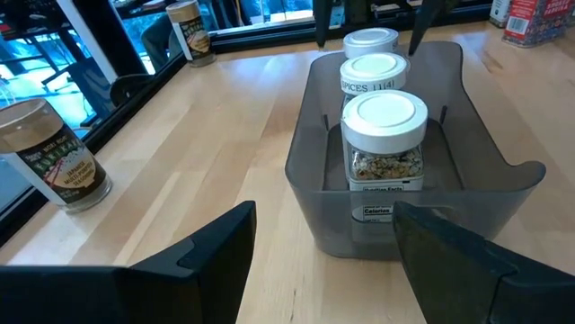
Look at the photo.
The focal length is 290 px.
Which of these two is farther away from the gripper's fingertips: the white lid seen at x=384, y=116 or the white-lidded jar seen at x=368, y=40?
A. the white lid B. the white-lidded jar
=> B. the white-lidded jar
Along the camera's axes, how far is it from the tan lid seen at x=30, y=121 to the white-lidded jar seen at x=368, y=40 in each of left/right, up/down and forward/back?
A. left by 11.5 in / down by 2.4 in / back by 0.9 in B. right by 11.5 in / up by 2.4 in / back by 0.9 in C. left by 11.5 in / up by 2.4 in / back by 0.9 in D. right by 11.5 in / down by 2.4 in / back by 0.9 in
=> B. right by 11.5 in / up by 2.4 in / back by 0.9 in
